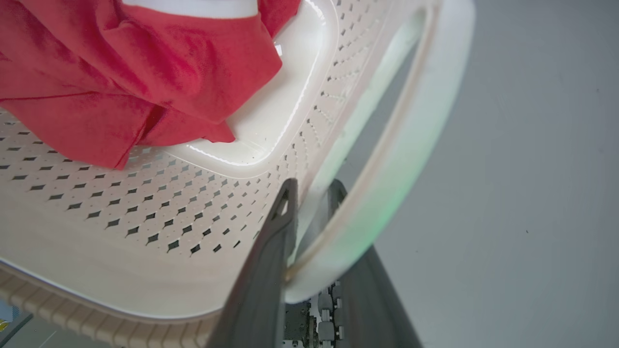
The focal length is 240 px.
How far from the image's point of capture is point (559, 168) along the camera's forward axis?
38.5 centimetres

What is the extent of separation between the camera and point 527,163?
385 millimetres

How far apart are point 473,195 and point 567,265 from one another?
0.231 metres

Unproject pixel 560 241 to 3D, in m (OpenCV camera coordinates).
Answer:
(0.444, 0.125, 0.398)

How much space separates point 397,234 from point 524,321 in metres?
0.308

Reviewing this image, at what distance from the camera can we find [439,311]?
0.417 meters

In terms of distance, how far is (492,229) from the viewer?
400 mm

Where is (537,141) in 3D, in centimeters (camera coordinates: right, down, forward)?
(37.5, -4.9, 37.8)

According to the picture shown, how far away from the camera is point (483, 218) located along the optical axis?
398 millimetres

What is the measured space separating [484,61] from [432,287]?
14.96 inches

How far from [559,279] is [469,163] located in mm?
288

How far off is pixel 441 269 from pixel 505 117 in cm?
27.2

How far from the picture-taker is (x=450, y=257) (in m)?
0.405

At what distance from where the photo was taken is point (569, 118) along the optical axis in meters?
0.368

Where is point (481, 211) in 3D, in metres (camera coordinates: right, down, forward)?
(0.293, 0.069, 0.396)

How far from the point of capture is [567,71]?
1.158 feet

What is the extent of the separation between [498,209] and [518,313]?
20.9cm

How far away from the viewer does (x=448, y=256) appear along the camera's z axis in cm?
40.5
